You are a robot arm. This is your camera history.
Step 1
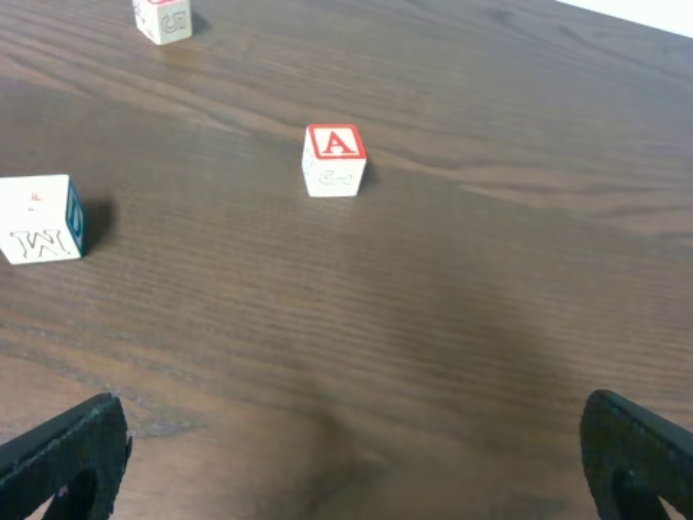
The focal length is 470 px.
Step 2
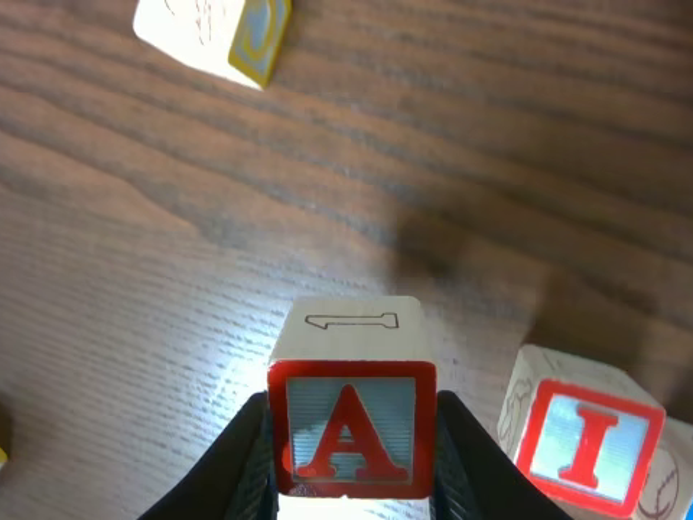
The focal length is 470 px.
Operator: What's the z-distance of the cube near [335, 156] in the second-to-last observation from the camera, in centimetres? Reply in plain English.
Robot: The cube near [335, 156] in the second-to-last observation sits about 25.6 cm away.
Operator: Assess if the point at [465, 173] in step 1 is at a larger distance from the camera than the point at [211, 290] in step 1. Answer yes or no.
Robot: Yes
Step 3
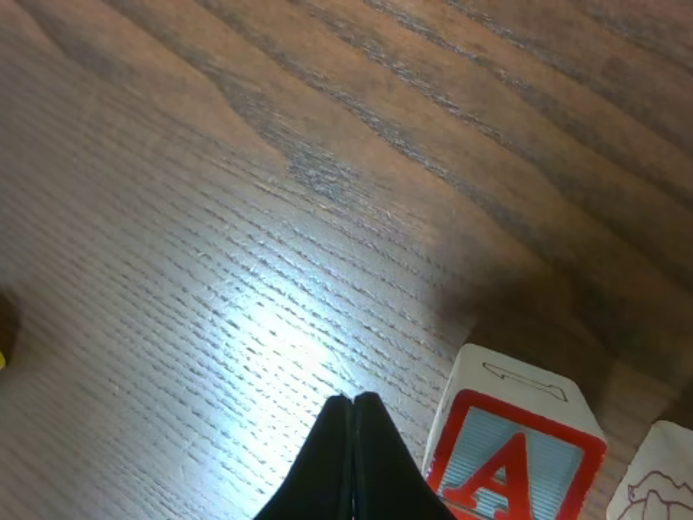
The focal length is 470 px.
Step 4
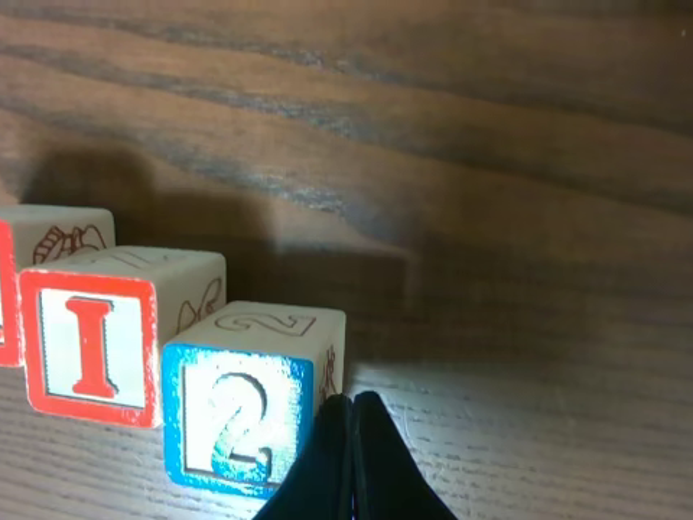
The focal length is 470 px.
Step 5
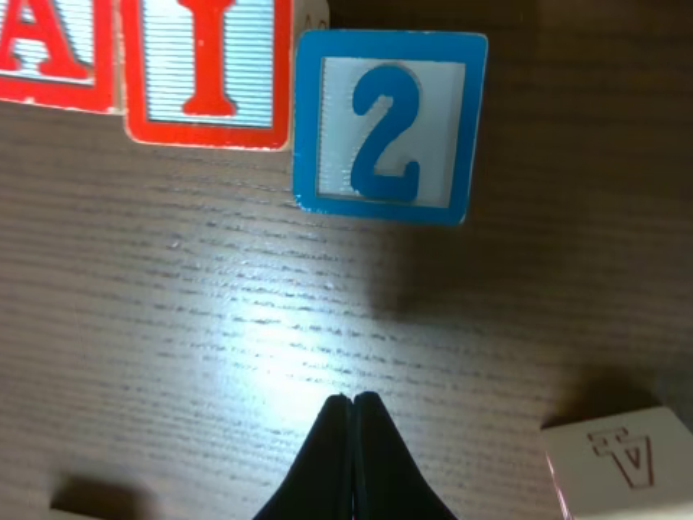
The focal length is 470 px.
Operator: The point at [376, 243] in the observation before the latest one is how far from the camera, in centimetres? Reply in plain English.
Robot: Approximately 10.7 cm.
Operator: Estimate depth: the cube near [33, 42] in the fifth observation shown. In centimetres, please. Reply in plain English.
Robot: The camera is 8.1 cm from the cube near [33, 42] in the fifth observation shown.
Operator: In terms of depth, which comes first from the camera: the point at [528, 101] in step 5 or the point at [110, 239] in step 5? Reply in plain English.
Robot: Going with the point at [528, 101] in step 5.
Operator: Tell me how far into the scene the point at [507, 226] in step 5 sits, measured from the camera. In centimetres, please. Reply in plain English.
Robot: 10.6 cm from the camera.
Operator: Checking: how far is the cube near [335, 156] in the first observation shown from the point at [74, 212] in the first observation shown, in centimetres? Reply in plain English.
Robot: I'd say 13.2 cm.
